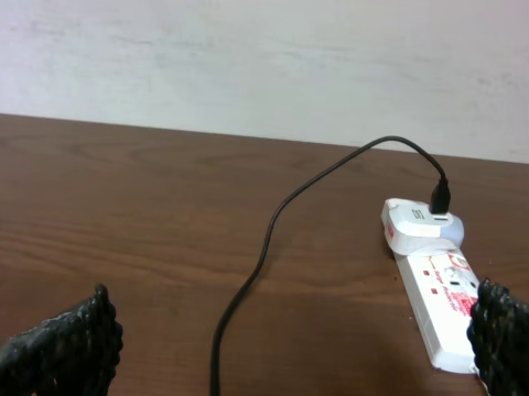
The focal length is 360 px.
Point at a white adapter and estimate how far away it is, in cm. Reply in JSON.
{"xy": [422, 234], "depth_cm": 33.1}
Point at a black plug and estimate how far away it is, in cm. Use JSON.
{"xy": [440, 194], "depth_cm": 33.9}
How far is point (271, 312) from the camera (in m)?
0.301
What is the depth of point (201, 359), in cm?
26.0
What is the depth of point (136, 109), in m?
0.594
